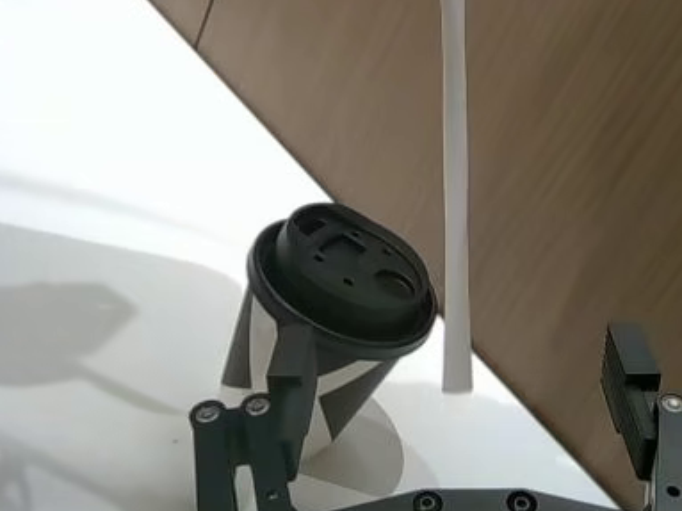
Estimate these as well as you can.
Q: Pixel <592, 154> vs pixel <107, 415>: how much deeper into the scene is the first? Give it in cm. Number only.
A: 7.1
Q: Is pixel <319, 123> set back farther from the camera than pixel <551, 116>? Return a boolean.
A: true
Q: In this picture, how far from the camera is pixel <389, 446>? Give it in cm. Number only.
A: 39.0
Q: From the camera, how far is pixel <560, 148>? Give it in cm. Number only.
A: 42.6
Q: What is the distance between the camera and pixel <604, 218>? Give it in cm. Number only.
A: 41.0
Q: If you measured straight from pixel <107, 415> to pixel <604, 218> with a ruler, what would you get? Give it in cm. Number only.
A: 29.0
